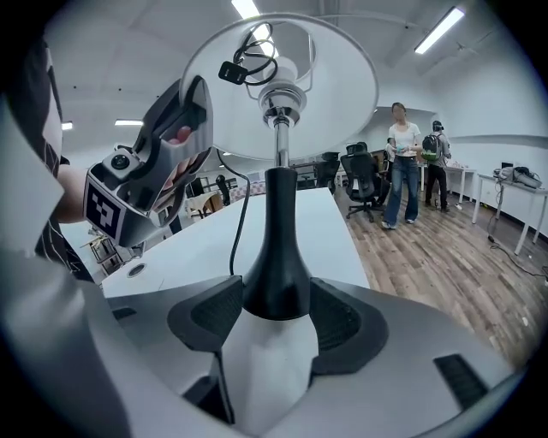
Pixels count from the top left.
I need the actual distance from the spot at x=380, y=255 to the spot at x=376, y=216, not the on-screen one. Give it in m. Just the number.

1.00

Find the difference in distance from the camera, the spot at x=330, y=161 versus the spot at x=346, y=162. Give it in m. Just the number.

0.28

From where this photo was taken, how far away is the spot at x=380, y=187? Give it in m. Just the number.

1.60

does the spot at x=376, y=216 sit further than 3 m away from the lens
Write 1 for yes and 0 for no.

0

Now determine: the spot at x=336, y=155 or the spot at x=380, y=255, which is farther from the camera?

spot at x=336, y=155

